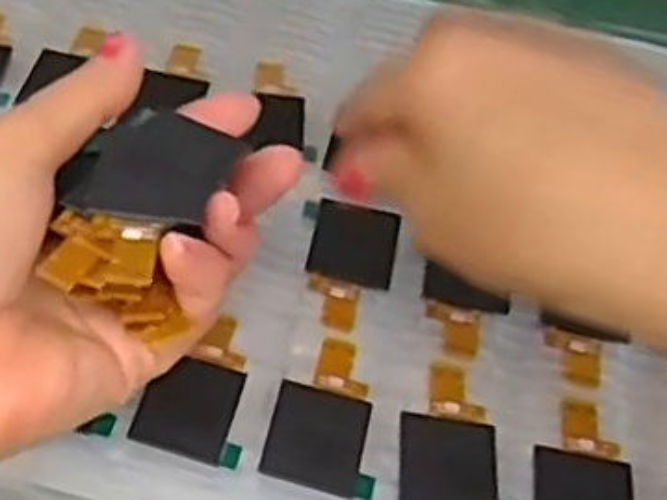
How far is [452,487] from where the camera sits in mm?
314

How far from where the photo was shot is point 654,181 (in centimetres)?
23.0

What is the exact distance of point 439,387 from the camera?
33.5 centimetres

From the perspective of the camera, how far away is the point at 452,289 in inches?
14.12

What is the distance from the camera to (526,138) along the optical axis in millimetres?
250

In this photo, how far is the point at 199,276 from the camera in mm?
249

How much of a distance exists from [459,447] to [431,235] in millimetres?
79

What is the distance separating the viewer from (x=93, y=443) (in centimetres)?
30.6

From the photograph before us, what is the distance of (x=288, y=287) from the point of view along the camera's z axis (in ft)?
1.147

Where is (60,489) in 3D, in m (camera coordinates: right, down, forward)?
(-0.081, 0.071, 0.305)

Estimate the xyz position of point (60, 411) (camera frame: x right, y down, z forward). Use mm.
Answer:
(-63, 37, 236)

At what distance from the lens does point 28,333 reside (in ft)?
0.773

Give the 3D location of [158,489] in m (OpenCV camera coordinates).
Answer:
(-0.051, 0.070, 0.303)
